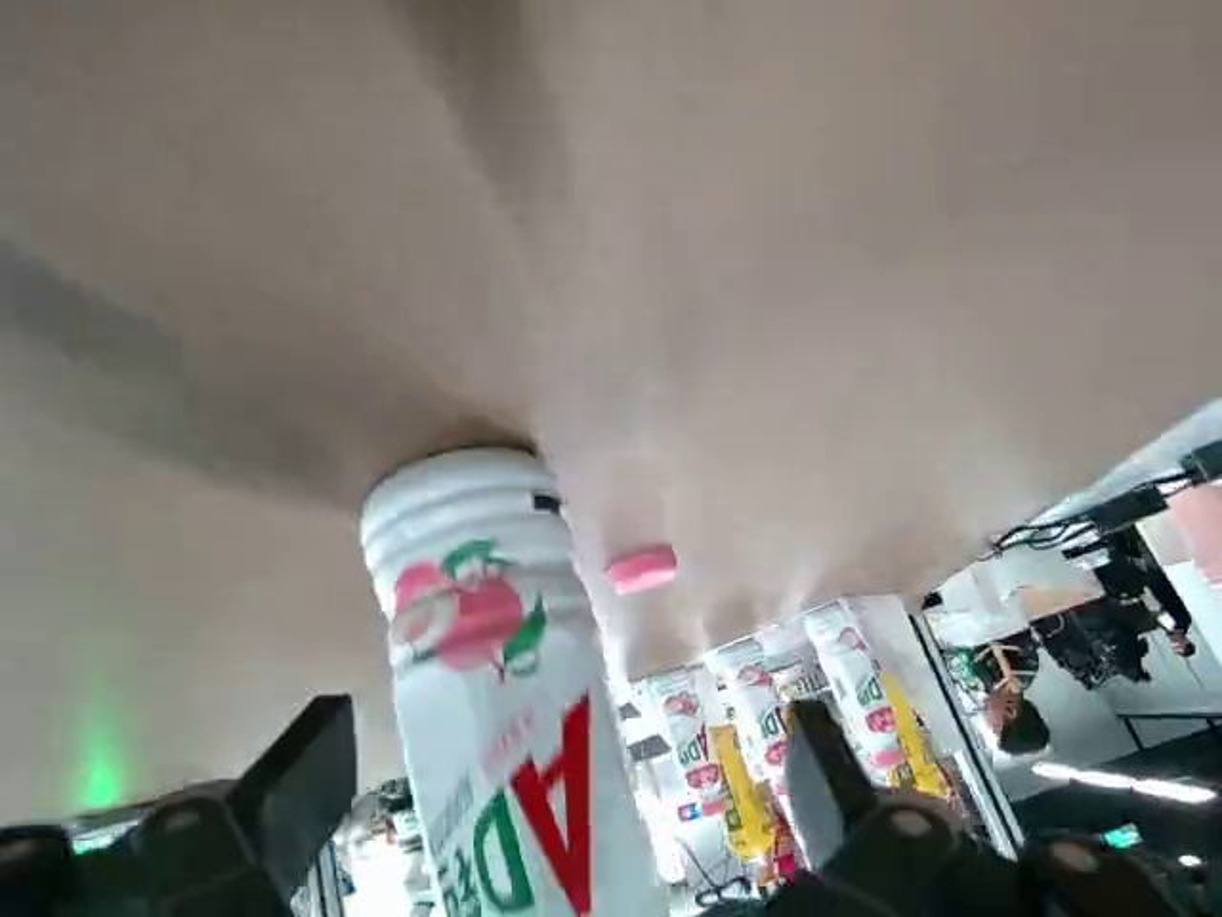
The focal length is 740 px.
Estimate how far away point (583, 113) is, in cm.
12.2
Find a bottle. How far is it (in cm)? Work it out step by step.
Pixel: (499, 709)
Opposite edges: (398, 723), (603, 670)
Size in the image = √((603 - 398)² + (723 - 670)²) = 212 px
True size ≈ 5.8 cm
Depth = focal length × true size / size in the image = 740 × 5.8 / 212 = 20.2 cm
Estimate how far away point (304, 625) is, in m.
0.336
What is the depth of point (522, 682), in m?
0.198
